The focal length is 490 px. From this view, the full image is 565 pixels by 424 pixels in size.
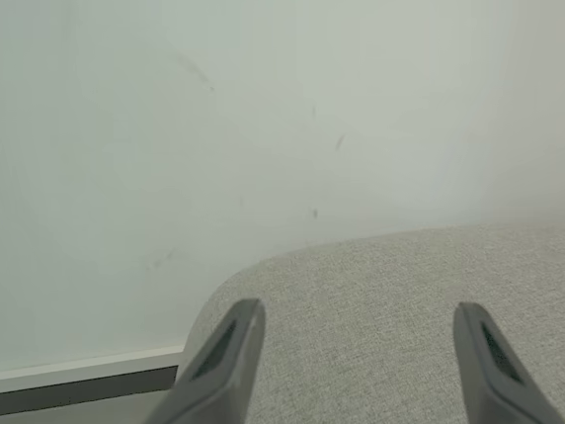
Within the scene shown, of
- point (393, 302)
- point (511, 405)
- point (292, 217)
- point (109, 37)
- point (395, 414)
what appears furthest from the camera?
point (292, 217)

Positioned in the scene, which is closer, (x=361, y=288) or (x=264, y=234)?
(x=361, y=288)

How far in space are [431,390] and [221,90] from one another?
0.417m

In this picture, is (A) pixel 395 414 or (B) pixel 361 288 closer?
(A) pixel 395 414

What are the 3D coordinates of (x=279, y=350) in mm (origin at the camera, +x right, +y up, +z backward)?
(-3, -78, -269)

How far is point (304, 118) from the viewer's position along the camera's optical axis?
571 mm

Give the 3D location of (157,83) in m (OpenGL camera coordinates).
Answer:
(-0.124, 0.127, -0.537)

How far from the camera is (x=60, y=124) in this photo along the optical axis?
0.539 meters

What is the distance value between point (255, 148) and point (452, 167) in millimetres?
256

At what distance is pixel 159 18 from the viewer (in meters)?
0.514

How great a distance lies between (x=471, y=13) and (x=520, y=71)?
0.324 feet

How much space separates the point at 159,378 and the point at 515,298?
545 millimetres

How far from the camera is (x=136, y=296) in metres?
0.631

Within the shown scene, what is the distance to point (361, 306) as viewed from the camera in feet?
0.924

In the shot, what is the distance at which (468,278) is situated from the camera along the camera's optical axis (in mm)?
290

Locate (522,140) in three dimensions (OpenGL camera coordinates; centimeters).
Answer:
(31.7, 9.8, -62.1)

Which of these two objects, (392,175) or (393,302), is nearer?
(393,302)

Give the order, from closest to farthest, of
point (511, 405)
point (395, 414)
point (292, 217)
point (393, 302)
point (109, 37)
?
point (511, 405) → point (395, 414) → point (393, 302) → point (109, 37) → point (292, 217)

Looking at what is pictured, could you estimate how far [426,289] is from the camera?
0.940 feet

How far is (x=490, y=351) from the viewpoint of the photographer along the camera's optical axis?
0.271 ft

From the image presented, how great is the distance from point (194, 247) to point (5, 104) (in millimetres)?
232

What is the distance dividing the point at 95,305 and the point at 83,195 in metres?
0.145

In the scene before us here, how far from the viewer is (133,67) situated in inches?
20.80
